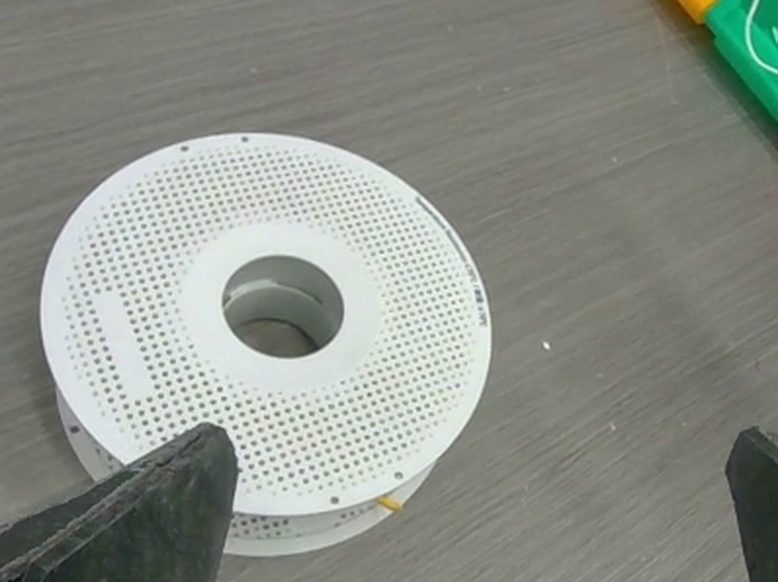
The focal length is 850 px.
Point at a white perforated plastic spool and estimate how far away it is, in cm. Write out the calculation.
Position in the image: (343, 418)
Edges: (65, 226), (450, 441)
Size in the image = sqrt((450 - 65)**2 + (441 - 226)**2) = 441 px
True size ~ 19.4 cm
Depth = focal length * true size / size in the image = 850 * 19.4 / 441 = 37.4 cm
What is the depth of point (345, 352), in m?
0.385
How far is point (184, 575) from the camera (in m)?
0.121
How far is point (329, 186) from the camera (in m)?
0.426
